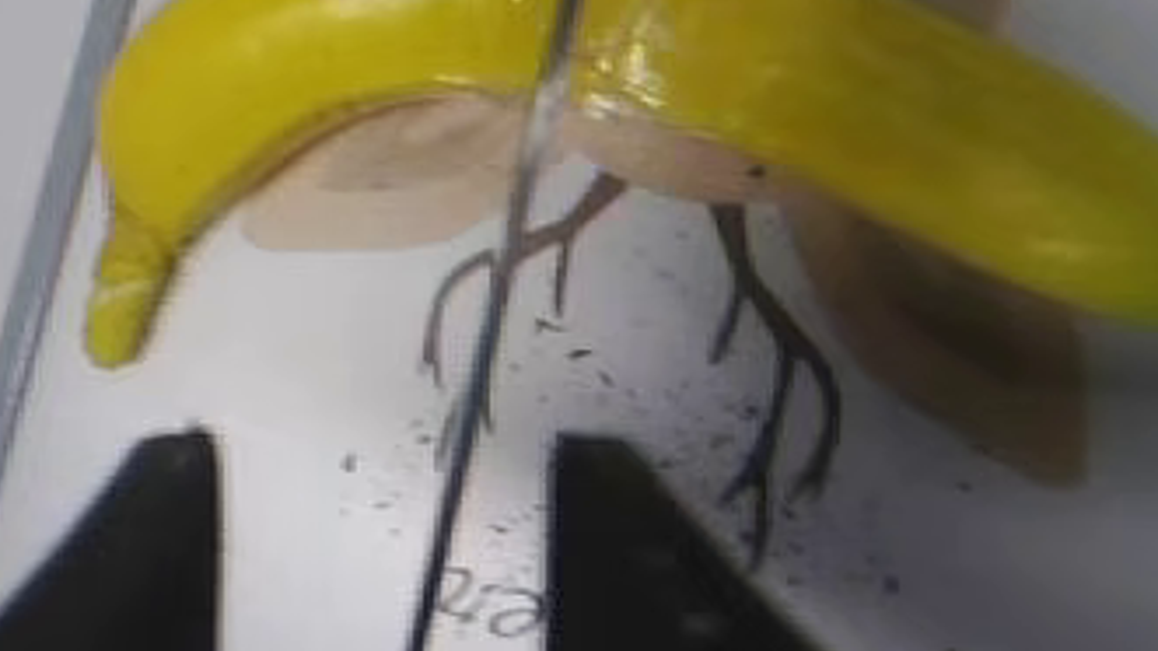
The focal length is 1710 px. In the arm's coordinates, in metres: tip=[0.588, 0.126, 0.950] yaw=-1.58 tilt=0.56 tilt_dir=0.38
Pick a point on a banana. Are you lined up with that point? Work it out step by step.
Banana: at (725, 33)
Going straight down, the gripper lands at: (605, 462)
Offset right in the picture ≈ 0.021 m
Offset up in the picture ≈ 0.065 m
Picture right, in the arm's axes = (cos(yaw), sin(yaw)) = (cos(-1.58), sin(-1.58)) = (-0.009, -1.000)
Picture up, in the arm's axes = (-sin(yaw), cos(yaw)) = (1.000, -0.009)
Move = offset right · picture right + offset up · picture up = 0.021 · (-0.009, -1.000) + 0.065 · (1.000, -0.009) = (0.065, -0.022) m
Goal = tip + move = (0.588, 0.126) + (0.065, -0.022) = (0.653, 0.104) m
Length of the move = √(0.065² + (-0.022)²) = 0.069 m
Lined up (within 0.02 m)? 0.069 ≥ 0.02, so no
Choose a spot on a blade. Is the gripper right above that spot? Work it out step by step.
Blade: at (467, 418)
Going straight down, the gripper lands at: (605, 462)
Offset right in the picture ≈ -0.023 m
Offset up in the picture ≈ 0.007 m
Picture right, in the arm's axes = (cos(yaw), sin(yaw)) = (cos(-1.58), sin(-1.58)) = (-0.009, -1.000)
Picture up, in the arm's axes = (-sin(yaw), cos(yaw)) = (1.000, -0.009)
Move = offset right · picture right + offset up · picture up = -0.023 · (-0.009, -1.000) + 0.007 · (1.000, -0.009) = (0.007, 0.023) m
Goal = tip + move = (0.588, 0.126) + (0.007, 0.023) = (0.595, 0.149) m
Length of the move = √(0.007² + 0.023²) = 0.024 m
Lined up (within 0.02 m)? 0.024 ≥ 0.02, so no
